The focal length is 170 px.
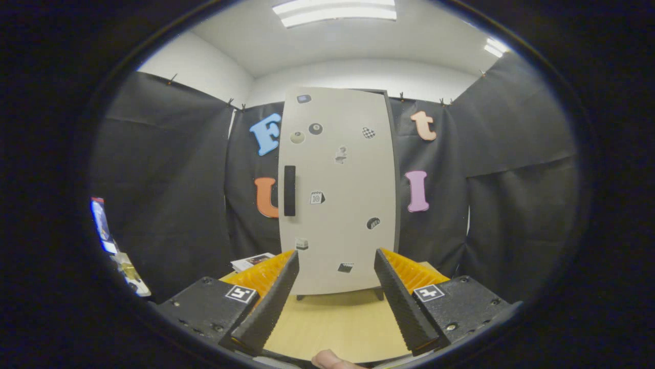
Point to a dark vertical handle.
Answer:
[289, 191]

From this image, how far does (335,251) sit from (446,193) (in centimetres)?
97.1

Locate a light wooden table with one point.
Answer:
(332, 323)

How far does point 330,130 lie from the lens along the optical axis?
1.602ft

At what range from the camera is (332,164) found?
0.49 m

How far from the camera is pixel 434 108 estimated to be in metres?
1.02

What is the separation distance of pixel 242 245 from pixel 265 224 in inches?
11.99

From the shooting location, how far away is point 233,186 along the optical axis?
1108 mm

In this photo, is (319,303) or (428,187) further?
(428,187)

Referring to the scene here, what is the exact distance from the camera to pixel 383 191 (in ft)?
1.68

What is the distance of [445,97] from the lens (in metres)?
0.98

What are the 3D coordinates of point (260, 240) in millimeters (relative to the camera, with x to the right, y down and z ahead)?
(-561, 476, 1134)

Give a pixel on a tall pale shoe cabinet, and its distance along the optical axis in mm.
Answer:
(337,189), 487 mm

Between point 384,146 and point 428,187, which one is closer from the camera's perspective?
point 384,146

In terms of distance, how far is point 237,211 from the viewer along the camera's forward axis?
1.11 metres

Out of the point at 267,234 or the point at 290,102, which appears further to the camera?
the point at 267,234

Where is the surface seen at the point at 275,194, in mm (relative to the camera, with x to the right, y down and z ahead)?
(-414, 64, 1146)

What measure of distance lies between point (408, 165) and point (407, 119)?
43.7 cm

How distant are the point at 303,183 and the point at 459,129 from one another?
4.228ft

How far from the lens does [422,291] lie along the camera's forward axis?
6.3cm
